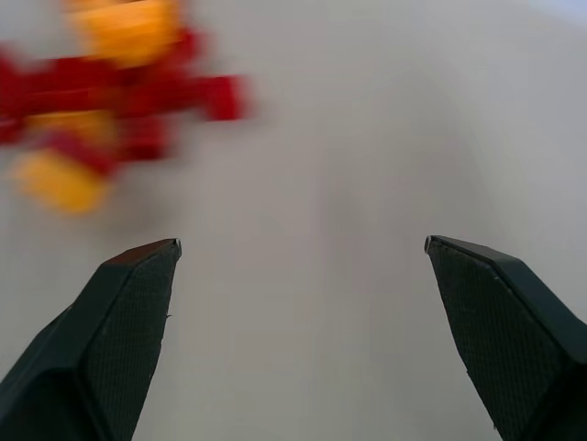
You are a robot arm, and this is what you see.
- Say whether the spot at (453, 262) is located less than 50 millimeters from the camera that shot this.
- Nope
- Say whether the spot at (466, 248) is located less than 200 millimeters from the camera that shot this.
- Yep
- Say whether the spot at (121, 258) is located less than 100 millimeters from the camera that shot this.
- Yep
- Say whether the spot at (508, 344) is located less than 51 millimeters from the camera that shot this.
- Nope
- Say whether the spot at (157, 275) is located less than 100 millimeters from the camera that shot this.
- Yep
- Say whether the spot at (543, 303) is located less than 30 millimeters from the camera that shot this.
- Nope
